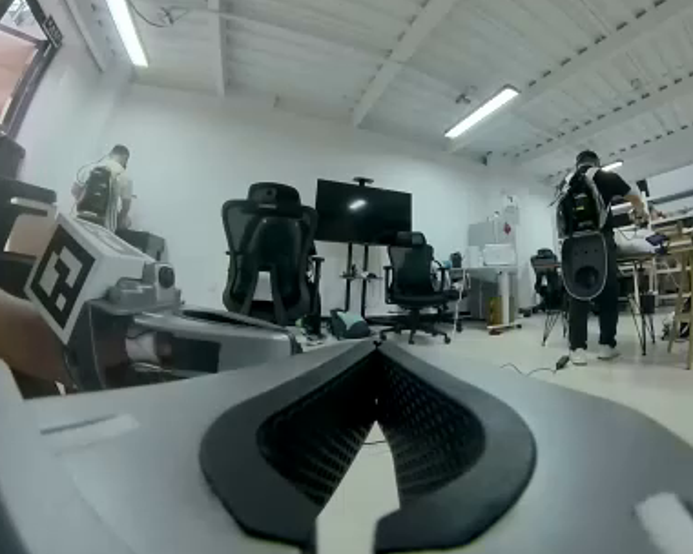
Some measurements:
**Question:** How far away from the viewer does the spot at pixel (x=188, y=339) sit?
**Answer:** 6.4 in

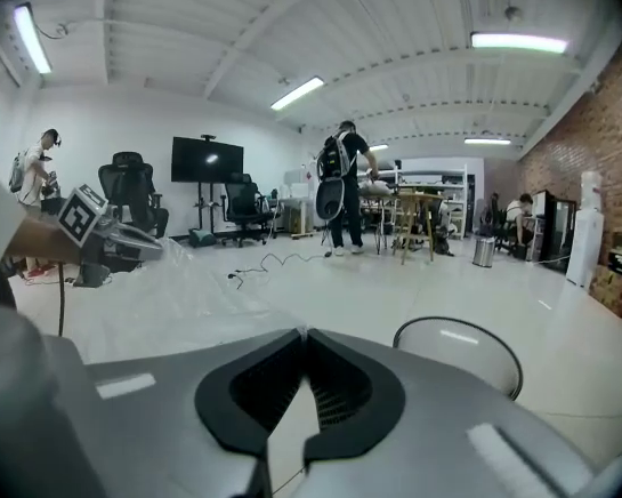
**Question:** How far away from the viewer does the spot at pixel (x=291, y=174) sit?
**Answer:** 155.6 in

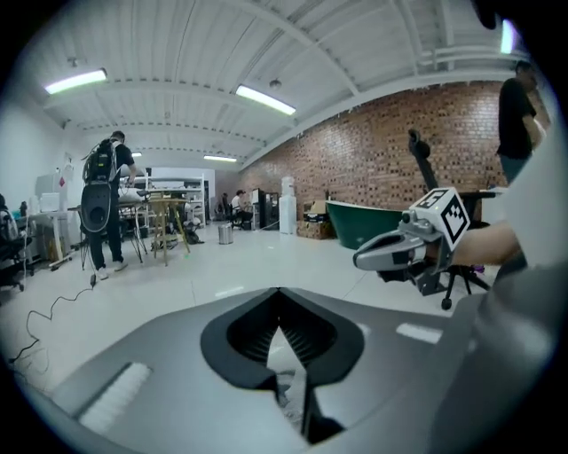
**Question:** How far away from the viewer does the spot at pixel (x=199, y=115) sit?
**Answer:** 93.8 in

